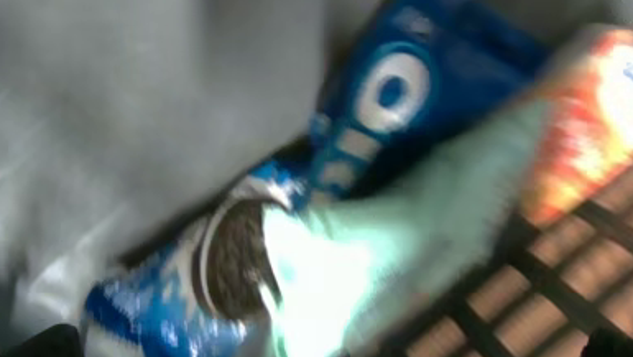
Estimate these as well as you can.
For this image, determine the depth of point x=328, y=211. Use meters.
0.18 meters
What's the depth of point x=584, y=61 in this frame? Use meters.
0.20 meters
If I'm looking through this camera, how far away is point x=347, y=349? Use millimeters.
194 millimeters
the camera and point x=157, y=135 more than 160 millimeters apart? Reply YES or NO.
YES
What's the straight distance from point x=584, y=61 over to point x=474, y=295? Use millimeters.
110 millimeters
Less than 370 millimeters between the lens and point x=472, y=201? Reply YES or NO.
YES
